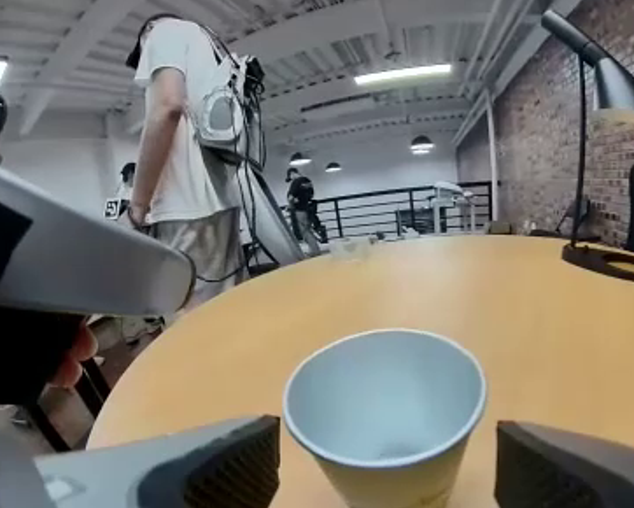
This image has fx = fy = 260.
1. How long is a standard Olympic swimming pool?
50 metres
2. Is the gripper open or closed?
The gripper is open.
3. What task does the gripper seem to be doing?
It seems to be reaching to pick up a paper cup from the table.
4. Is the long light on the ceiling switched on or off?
Switched on
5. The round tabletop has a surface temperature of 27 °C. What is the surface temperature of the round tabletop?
27 °C
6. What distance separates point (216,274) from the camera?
I'd say 36.7 inches.
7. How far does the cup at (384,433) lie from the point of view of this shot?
Approximately 4.4 inches.
